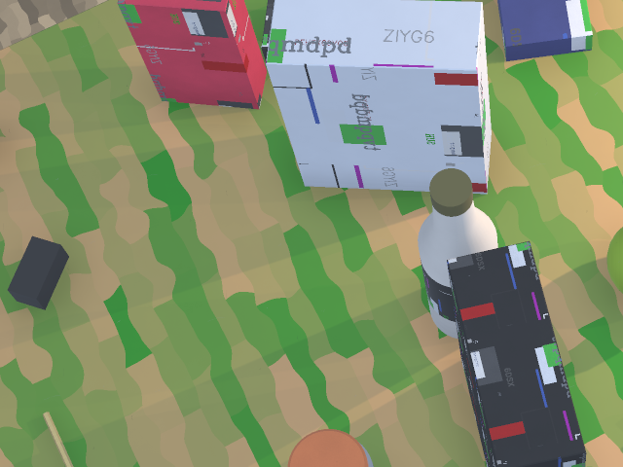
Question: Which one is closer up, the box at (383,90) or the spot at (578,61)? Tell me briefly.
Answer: It's the box at (383,90).

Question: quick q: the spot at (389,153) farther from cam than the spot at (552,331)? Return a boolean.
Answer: True

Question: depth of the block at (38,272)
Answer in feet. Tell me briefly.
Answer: Roughly 4.5 feet.

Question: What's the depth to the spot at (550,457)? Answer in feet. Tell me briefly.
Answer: Looks like 3.5 feet.

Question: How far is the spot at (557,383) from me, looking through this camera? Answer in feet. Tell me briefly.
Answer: Approximately 3.6 feet.

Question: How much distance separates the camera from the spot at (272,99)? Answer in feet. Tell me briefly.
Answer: Around 4.7 feet.

